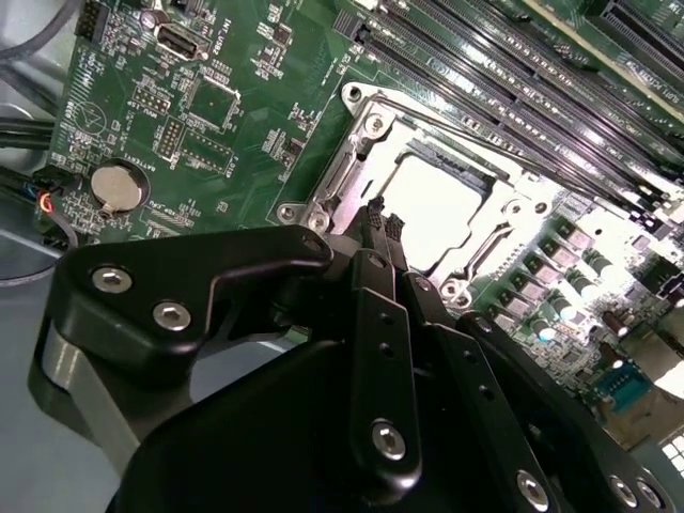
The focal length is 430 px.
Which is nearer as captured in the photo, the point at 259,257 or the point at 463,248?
the point at 259,257

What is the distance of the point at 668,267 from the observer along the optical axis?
0.633 ft

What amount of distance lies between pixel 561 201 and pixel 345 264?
0.12 metres

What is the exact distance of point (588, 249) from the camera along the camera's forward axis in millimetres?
194

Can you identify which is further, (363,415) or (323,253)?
(323,253)

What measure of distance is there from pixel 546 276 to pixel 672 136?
0.242 ft

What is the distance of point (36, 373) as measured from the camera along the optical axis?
7.9 cm

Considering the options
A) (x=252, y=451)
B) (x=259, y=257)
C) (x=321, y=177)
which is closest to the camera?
(x=252, y=451)

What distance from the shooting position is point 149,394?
0.07m

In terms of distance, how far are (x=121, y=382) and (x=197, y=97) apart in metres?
0.12

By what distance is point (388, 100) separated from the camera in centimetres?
15.5

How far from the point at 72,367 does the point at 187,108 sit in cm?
11.7

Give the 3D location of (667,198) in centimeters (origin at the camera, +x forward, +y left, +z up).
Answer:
(16.7, -13.0, 2.2)

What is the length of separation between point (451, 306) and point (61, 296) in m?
0.17

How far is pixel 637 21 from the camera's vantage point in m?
0.14

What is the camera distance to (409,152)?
0.546ft

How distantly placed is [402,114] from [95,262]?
0.12 meters

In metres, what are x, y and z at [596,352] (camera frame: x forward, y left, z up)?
(0.224, -0.137, -0.053)

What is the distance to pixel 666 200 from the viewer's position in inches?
6.61

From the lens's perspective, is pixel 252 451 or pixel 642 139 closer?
pixel 252 451

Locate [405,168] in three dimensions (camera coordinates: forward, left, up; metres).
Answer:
(0.167, -0.026, 0.033)

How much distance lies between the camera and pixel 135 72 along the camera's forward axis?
0.509ft

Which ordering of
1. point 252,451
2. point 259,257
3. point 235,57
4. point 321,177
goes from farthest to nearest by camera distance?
point 321,177
point 235,57
point 259,257
point 252,451
